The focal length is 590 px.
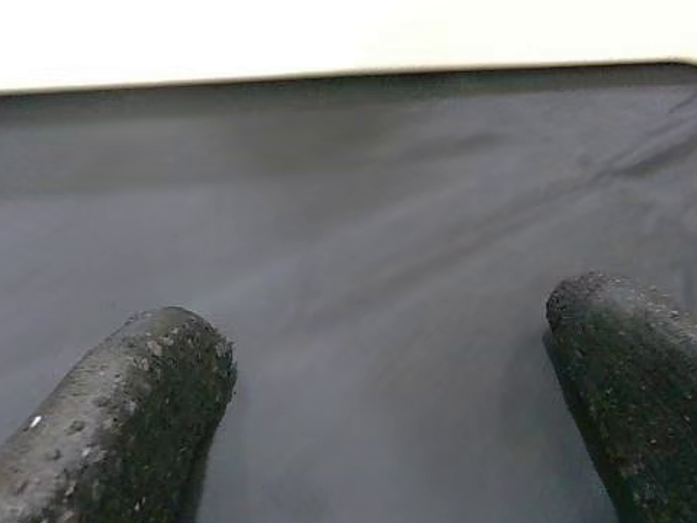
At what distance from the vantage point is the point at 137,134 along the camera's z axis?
155mm

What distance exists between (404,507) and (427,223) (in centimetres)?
7.2

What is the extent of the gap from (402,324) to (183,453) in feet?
0.177

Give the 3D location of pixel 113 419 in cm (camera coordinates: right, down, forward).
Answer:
(-2.6, 1.8, 6.6)

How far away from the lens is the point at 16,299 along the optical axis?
0.117 metres

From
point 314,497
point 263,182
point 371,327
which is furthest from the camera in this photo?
point 263,182

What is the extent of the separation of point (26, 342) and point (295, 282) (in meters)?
0.053

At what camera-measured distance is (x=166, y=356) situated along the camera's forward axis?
0.260 feet

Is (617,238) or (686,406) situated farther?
(617,238)

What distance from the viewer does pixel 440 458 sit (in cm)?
9.9

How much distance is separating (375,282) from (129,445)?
0.233 ft

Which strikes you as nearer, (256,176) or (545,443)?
(545,443)

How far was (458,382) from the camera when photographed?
4.35 inches

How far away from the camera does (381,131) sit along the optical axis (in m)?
0.168

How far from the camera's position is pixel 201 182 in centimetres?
14.7

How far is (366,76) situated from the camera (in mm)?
183

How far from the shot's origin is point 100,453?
0.204ft

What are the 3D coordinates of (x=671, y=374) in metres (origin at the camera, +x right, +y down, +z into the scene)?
(0.039, 0.014, 0.070)

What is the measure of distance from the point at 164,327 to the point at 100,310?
0.041 meters

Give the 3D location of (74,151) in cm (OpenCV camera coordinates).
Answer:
(-6.8, -2.7, 14.8)

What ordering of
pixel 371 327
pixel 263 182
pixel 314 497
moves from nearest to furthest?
pixel 314 497 → pixel 371 327 → pixel 263 182
